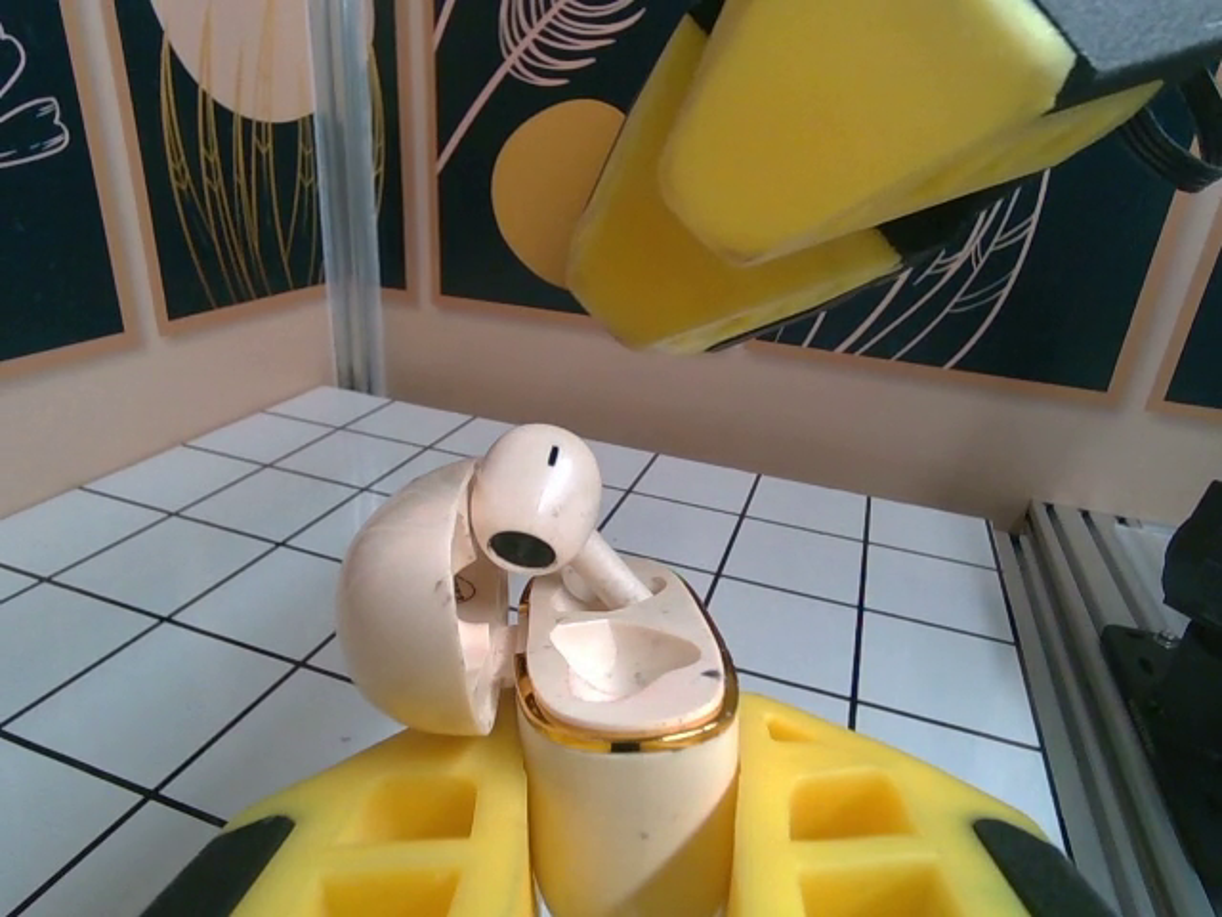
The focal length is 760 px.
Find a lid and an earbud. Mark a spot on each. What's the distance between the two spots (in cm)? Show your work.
Lid: at (422, 625), depth: about 6.6 cm
Earbud: at (537, 491), depth: about 8.5 cm
Difference in the image plane: about 1.4 cm
Depth difference = 8.5 - 6.6 = 1.9 cm
Total distance = sqrt(difference in the image plane^2 + depth difference^2) = sqrt(1.4^2 + 1.9^2) = 2.4 cm
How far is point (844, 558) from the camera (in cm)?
57.9
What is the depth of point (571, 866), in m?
0.069
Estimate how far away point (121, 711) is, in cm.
38.5
